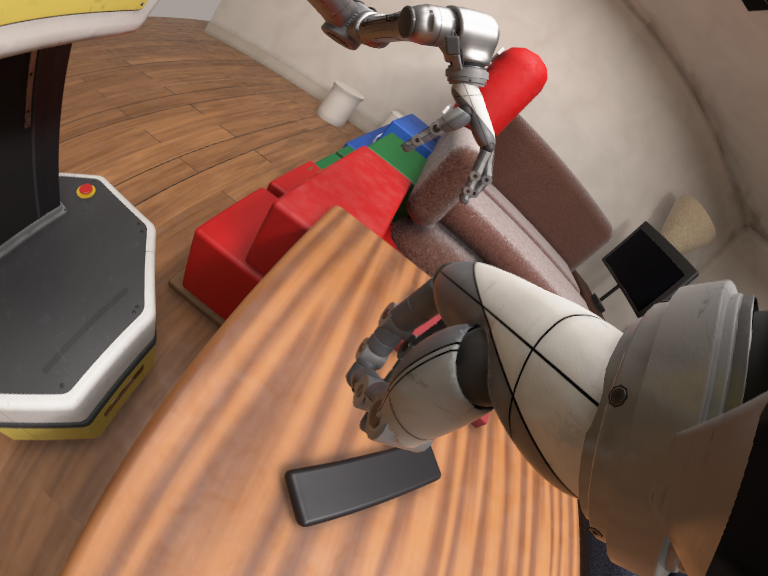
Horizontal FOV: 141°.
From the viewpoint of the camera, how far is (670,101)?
63.94 inches

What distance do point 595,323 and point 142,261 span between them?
2.124 feet

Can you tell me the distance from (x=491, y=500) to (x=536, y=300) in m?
0.457

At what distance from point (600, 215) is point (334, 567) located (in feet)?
7.529

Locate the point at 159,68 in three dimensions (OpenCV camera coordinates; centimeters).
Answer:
(-143.9, -140.7, 128.2)

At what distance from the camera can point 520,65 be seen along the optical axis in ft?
3.572

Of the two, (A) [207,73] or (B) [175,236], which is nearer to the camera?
(B) [175,236]

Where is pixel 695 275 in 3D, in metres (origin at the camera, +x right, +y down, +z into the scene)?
(2.172, -0.087, 1.406)

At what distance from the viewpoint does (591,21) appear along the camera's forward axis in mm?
1506

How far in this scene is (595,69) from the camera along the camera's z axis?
175.5 cm

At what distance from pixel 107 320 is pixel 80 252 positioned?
158 mm

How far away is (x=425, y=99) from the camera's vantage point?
2.316m

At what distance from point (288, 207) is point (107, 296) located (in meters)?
0.371

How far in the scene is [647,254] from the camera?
1.908 metres

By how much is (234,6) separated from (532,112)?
10.047 ft

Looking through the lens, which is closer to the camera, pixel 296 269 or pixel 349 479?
pixel 349 479

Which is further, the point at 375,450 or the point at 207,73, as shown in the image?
the point at 207,73

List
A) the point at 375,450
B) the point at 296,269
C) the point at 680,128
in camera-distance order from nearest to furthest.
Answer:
the point at 375,450, the point at 296,269, the point at 680,128

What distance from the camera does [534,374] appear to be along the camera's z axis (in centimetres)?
6.0

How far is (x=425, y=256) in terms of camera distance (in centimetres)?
106.2

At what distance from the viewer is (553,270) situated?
1436 mm

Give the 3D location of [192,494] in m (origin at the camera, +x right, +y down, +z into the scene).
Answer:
(-0.164, 0.177, 0.191)

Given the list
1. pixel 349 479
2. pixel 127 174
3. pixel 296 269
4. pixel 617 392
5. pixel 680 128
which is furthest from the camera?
pixel 680 128
